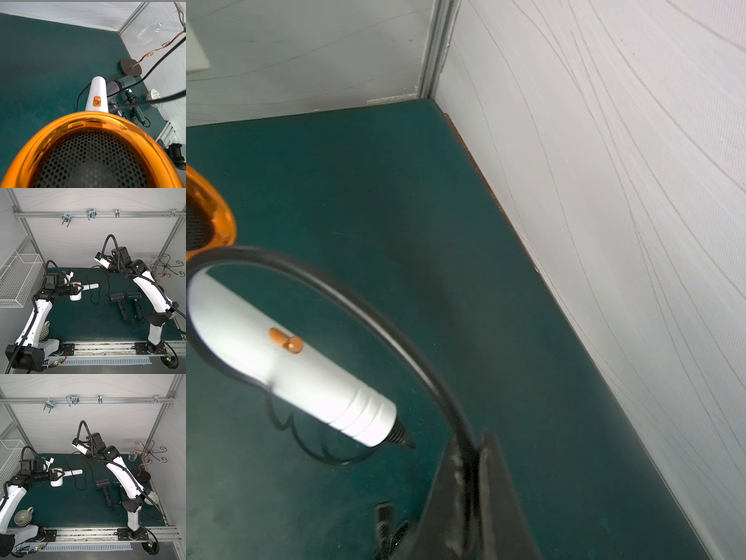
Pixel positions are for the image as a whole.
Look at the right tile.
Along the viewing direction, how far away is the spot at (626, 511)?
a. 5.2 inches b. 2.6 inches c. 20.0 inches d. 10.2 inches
c. 20.0 inches
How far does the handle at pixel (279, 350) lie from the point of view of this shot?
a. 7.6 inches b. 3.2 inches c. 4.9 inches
a. 7.6 inches
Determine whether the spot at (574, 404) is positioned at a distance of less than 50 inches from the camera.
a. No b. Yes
b. Yes
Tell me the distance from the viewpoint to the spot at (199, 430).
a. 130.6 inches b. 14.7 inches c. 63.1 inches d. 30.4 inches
b. 14.7 inches
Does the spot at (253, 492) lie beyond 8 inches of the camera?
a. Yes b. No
a. Yes
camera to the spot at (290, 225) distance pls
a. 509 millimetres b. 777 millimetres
a. 509 millimetres
